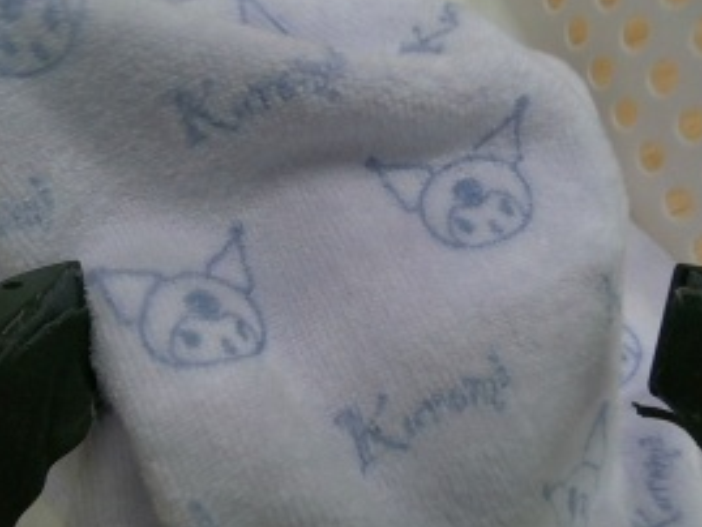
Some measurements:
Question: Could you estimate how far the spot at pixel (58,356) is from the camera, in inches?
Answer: 2.9 in

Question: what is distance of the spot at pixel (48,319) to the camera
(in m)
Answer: 0.073 m

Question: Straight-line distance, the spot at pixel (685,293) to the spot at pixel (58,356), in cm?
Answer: 8.8 cm

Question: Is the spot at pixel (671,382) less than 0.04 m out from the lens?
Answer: Nope

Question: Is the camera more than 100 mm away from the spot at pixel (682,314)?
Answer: Nope

